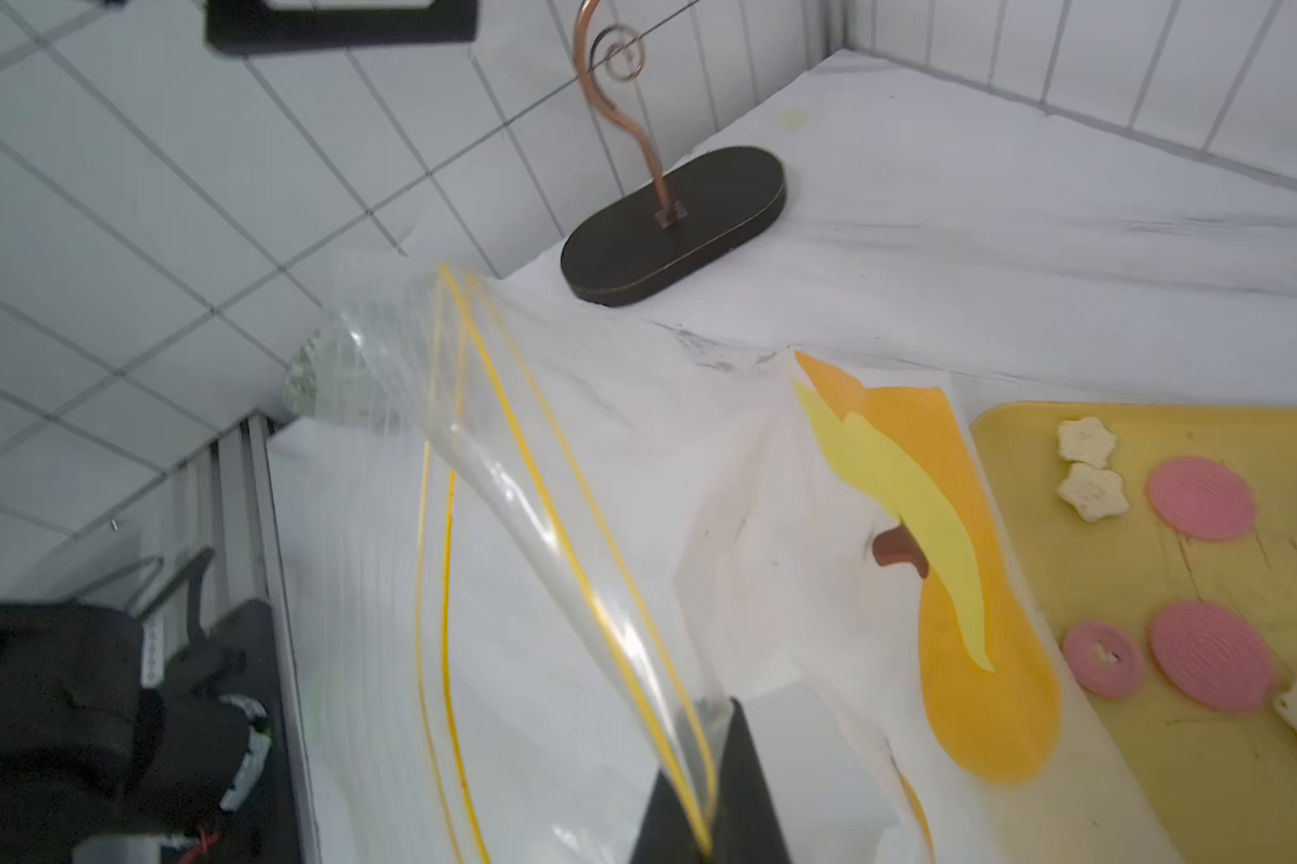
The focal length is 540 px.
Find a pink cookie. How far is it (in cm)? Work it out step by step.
Pixel: (1213, 656)
Edges: (1188, 695), (1235, 615)
Apparent span = √((1235 − 1188)² + (695 − 615)²) = 93 px
Physical span ≈ 4.2 cm
Distance from the camera = focal length × physical span / apparent span = 540 × 4.2 / 93 = 24.4 cm
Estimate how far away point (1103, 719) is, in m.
0.235
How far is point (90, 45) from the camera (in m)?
0.323
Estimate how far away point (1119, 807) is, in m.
0.218
